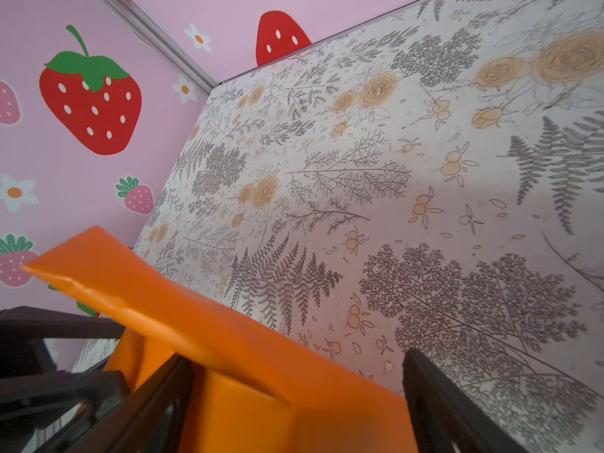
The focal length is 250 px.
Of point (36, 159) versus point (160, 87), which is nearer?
point (36, 159)

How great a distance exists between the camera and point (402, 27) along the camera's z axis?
287 millimetres

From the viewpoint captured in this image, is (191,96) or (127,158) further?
(191,96)

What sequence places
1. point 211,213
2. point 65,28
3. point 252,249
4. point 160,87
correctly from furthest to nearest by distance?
point 160,87 → point 65,28 → point 211,213 → point 252,249

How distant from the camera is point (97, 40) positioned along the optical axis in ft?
1.675

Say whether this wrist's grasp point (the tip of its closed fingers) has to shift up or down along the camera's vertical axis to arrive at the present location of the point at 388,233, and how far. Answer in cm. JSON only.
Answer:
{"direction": "up", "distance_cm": 4.3}

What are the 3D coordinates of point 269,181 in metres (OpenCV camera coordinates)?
(-0.044, -0.056, 0.336)

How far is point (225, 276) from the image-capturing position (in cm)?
32.0

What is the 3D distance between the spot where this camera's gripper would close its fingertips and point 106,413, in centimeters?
9.1

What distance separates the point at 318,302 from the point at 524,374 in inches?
5.35

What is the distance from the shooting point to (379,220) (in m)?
0.218

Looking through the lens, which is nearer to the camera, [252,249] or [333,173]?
[333,173]

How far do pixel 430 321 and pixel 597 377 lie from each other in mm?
72

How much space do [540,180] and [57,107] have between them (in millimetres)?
736

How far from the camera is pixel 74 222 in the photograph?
0.534 metres

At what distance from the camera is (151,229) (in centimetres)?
53.7

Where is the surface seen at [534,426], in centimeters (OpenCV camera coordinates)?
(11.3, 9.1, 12.8)

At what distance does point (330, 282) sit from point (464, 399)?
0.157 meters

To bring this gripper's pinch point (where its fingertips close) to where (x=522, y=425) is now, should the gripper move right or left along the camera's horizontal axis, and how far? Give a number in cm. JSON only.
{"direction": "right", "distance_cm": 11.2}

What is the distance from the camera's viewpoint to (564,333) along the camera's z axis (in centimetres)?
13.2

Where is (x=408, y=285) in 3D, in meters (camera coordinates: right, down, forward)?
(0.077, 0.040, 0.185)

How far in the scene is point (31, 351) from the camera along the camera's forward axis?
14.2 centimetres

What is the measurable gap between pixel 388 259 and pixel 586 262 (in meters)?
0.105

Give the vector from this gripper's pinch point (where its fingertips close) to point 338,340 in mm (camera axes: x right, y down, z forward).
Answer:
(31, 36, 107)

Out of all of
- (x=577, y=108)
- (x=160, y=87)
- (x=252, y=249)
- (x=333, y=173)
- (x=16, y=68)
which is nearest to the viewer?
(x=577, y=108)

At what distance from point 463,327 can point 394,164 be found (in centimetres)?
13.2

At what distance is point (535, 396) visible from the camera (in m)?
0.130
